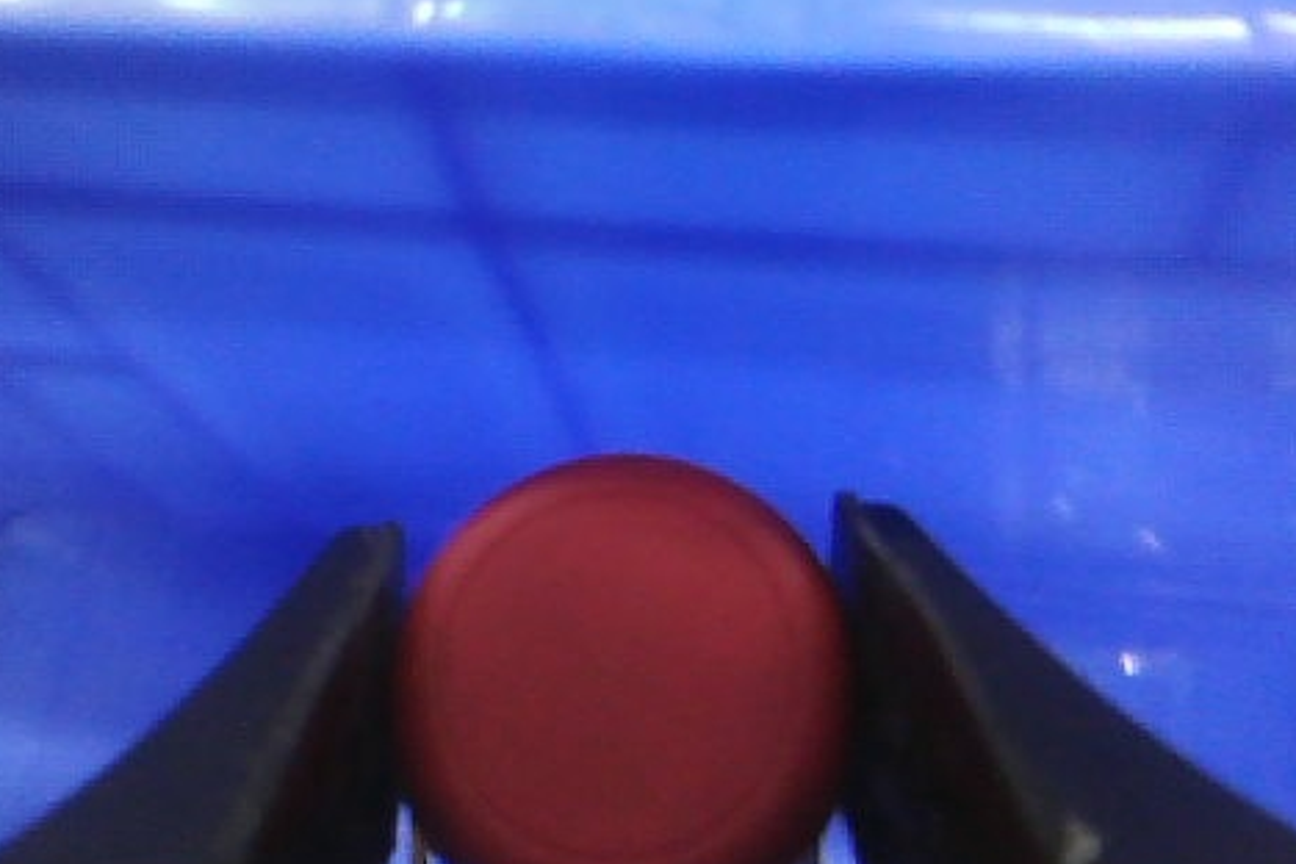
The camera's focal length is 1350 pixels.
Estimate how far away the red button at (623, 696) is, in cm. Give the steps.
Physical size ≈ 3.2 cm
Opposite edges: (400, 696), (848, 696)
Apparent size = 848 − 400 = 448 px
Depth = focal length × physical size / apparent size = 1350 × 3.2 / 448 = 9.6 cm
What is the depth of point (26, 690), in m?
0.245
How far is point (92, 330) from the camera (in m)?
0.172
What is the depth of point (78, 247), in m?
0.152
